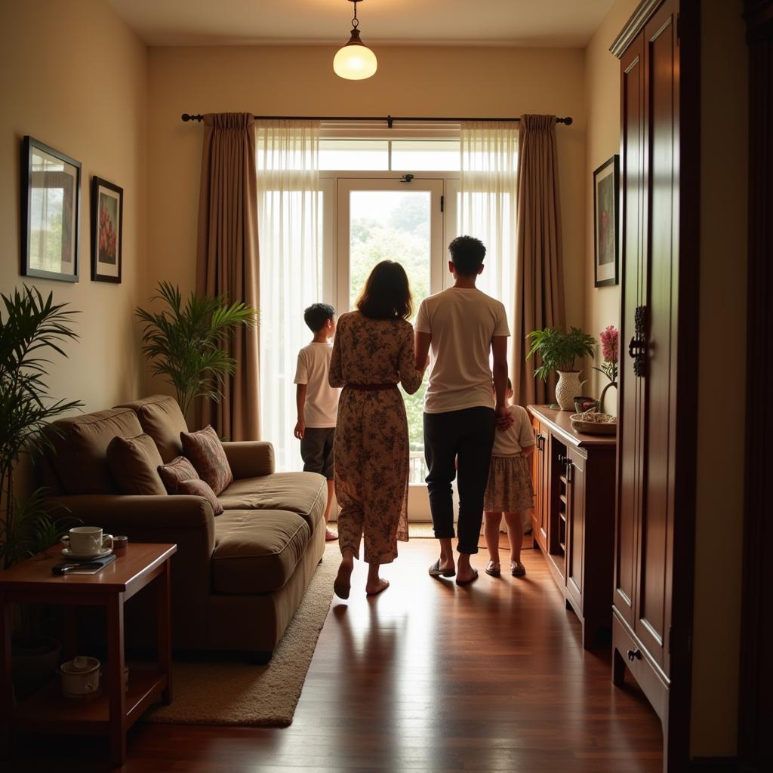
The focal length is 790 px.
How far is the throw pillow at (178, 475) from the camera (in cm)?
343.2
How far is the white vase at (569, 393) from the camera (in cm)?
450.0
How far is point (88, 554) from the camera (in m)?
2.508
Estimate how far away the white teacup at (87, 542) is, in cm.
250.4
